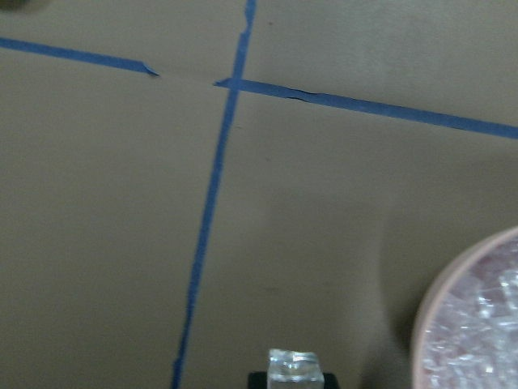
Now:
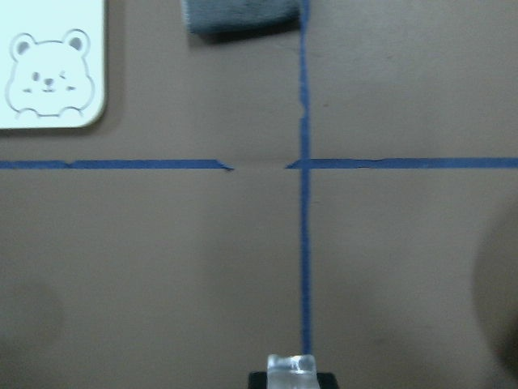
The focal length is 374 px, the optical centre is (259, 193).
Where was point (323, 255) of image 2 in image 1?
[233, 187]
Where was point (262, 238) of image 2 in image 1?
[173, 157]
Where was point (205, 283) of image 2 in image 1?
[103, 194]
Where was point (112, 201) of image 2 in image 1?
[23, 87]
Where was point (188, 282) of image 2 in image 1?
[84, 190]
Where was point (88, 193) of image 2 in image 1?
out of view
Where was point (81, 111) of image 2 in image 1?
out of view
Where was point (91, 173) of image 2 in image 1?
[6, 52]
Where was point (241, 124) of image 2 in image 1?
[177, 28]
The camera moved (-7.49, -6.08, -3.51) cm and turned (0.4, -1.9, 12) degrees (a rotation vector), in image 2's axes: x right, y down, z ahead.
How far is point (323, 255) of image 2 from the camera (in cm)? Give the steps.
Match in image 1: (233, 187)
Lens distortion: small
Without the rotation = (233, 187) rotated by (-0.4, 1.9, -12) degrees = (245, 194)
Parallax in x = 245 - 323 = -78 px
Pixels from centre = 245 - 259 = -14 px
Depth = (focal length * move right - pixels from centre * move ahead) / parallax = (374 * (-7.49) - (-14) * (-3.51)) / (-78) = (-2801.26 - 49.14) / (-78) = -2850.4 / (-78) = 36.5 cm
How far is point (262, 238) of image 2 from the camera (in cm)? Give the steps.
Match in image 1: (173, 157)
Lens distortion: small
Without the rotation = (173, 157) rotated by (-0.4, 1.9, -12) degrees = (181, 177)
Parallax in x = 181 - 262 = -81 px
Pixels from centre = 181 - 259 = -78 px
Depth = (focal length * move right - pixels from centre * move ahead) / parallax = (374 * (-7.49) - (-78) * (-3.51)) / (-81) = (-2801.26 - 273.78) / (-81) = -3075.04 / (-81) = 38.0 cm
